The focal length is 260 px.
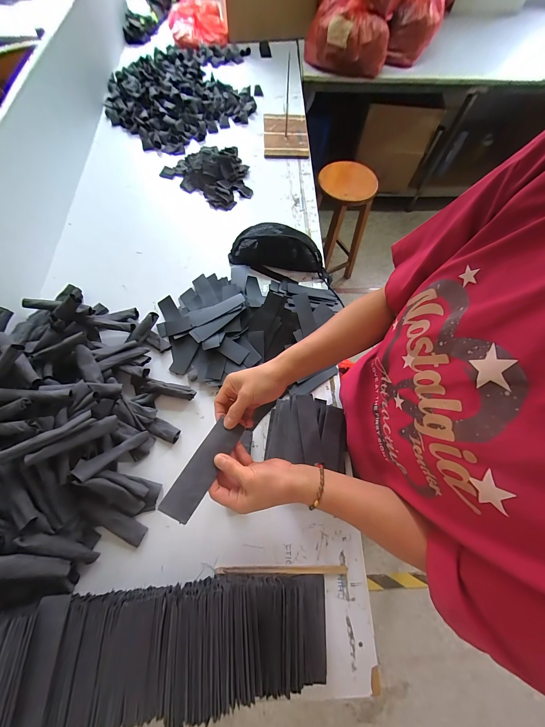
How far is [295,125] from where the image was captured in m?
1.12

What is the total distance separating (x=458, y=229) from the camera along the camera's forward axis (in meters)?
0.27

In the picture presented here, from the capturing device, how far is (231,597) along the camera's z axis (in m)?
0.45

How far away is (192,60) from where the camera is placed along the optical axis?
1176 millimetres

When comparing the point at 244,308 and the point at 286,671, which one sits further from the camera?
the point at 244,308

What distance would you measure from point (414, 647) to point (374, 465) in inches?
52.44

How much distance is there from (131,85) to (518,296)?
162.6 centimetres

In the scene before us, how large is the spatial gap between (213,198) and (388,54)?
1195 millimetres

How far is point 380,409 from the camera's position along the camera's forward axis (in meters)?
0.37

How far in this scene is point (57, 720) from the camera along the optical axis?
15.22 inches

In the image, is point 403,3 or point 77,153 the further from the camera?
point 403,3

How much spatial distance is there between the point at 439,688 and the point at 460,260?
5.861 ft

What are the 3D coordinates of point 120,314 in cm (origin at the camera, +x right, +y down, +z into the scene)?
(-43.2, -13.9, 73.3)

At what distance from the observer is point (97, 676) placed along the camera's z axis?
0.41 metres

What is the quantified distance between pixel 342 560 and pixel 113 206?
1426 mm

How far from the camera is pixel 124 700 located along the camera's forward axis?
1.330ft

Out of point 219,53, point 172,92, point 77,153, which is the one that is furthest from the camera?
point 219,53

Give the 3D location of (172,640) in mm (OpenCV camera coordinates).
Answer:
(-165, 457, 425)

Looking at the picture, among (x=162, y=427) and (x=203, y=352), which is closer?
(x=162, y=427)

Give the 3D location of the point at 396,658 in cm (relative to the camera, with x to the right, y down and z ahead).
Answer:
(52.2, 124.8, 108.8)

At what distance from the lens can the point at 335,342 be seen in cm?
41.8

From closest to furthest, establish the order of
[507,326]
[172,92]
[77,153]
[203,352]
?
[507,326] < [203,352] < [77,153] < [172,92]

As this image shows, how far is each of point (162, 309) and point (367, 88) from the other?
1567 millimetres
